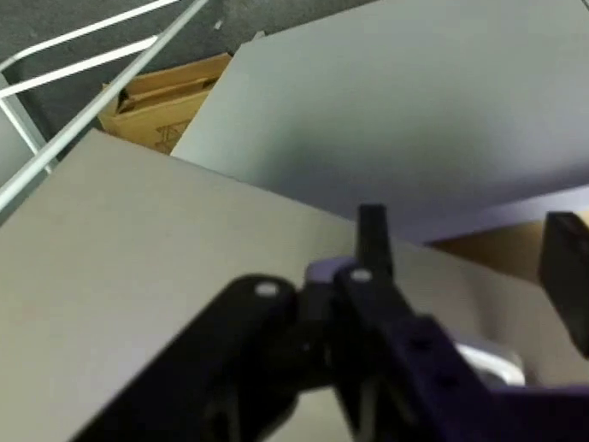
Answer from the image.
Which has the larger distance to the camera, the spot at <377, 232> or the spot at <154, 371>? the spot at <377, 232>
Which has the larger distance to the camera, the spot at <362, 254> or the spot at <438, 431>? the spot at <362, 254>
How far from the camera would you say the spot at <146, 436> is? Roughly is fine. 86 millimetres
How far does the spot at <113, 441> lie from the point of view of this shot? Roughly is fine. 85 millimetres
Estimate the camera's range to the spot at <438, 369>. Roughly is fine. 90 millimetres
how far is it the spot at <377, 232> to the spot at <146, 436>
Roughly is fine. 78 millimetres
